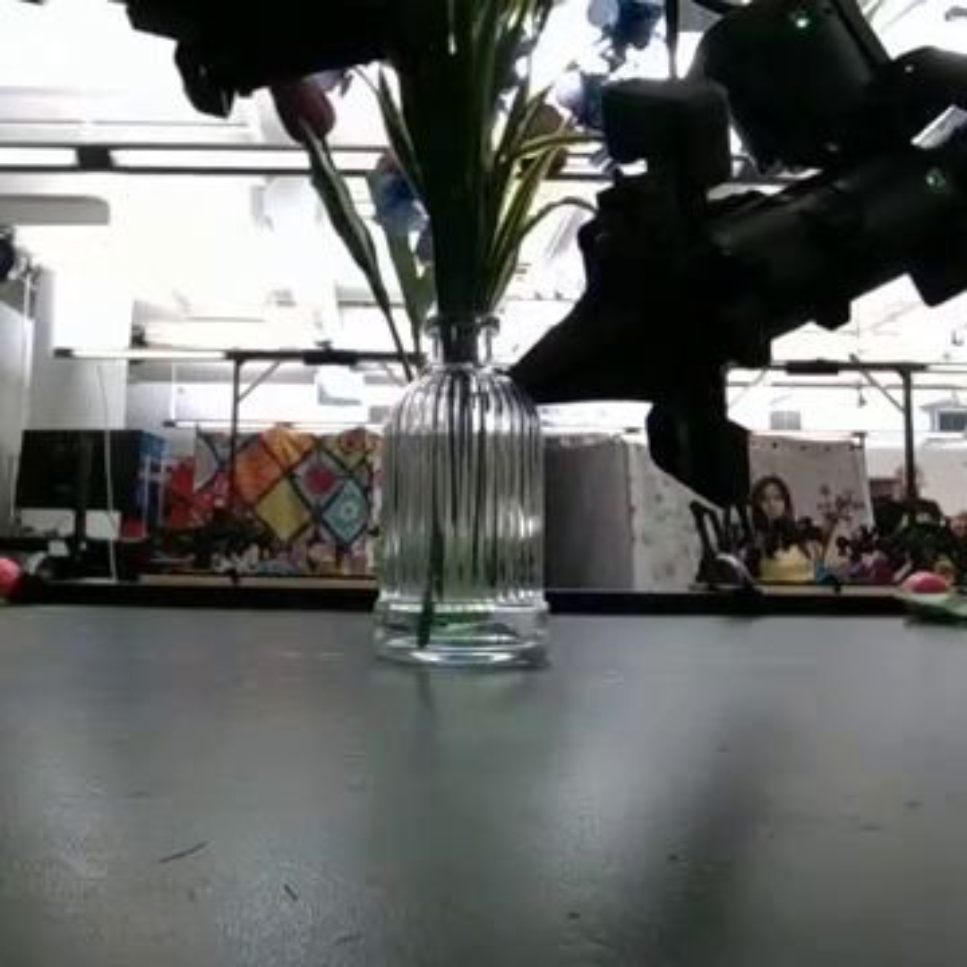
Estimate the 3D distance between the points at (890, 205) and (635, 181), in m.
0.101
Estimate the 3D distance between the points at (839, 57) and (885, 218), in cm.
7.2
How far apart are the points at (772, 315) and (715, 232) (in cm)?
4.0
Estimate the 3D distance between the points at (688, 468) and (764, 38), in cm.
18.5
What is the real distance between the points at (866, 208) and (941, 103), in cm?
5.6
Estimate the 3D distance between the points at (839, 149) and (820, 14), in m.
0.058
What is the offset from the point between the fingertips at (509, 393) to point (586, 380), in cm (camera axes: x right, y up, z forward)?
3.0, 0.5, -0.4
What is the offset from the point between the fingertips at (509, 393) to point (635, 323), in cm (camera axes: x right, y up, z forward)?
4.5, 2.4, -2.1
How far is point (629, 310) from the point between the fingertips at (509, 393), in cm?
5.6
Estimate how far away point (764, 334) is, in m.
0.351
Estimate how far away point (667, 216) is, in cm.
33.7
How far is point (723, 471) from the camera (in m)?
0.376
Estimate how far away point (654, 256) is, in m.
0.332
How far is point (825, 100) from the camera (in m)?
0.362
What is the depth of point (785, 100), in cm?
36.9
